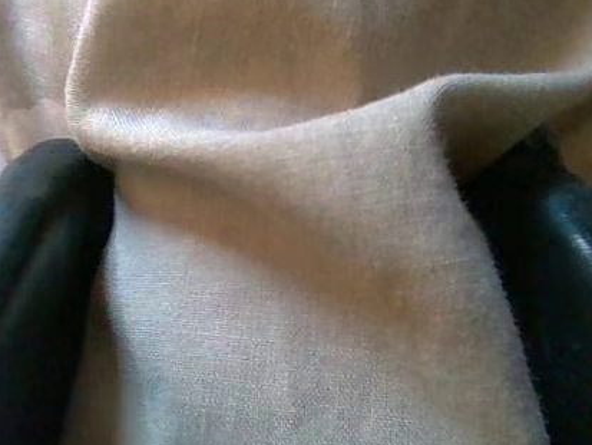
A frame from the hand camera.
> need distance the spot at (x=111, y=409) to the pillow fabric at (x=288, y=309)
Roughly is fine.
Around 26 mm.
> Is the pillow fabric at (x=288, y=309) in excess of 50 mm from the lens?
yes
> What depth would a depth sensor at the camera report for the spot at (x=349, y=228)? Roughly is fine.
About 63 mm from the camera.
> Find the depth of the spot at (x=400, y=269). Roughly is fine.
That's 62 mm.
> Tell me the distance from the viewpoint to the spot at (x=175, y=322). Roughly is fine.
I'd say 73 mm.
